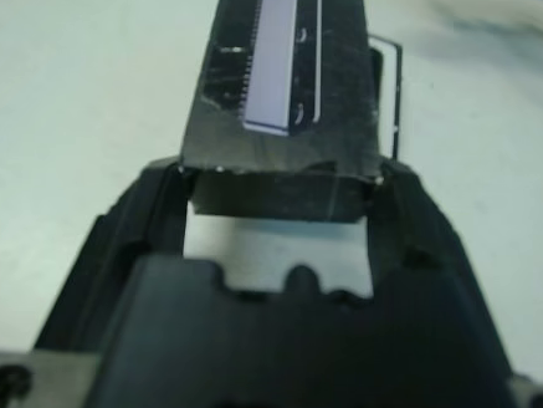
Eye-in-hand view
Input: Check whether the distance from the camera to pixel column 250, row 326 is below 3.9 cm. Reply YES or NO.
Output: NO
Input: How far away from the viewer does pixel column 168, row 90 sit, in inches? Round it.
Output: 8
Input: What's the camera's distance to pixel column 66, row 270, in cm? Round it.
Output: 14
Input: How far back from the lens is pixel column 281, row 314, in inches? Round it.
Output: 2
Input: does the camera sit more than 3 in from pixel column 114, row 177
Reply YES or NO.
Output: YES
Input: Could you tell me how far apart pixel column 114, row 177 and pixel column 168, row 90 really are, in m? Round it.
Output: 0.06
